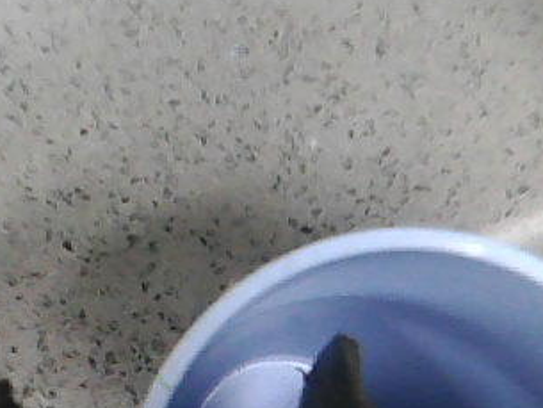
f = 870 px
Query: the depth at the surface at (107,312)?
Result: 21.5cm
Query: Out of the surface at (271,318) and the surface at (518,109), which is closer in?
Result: the surface at (271,318)
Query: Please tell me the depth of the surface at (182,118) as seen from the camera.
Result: 22.8cm
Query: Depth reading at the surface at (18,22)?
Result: 22.6cm
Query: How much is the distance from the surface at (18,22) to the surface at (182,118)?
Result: 5.0cm
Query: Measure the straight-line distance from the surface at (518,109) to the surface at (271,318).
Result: 10.4cm
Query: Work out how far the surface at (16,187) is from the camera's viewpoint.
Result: 21.8cm
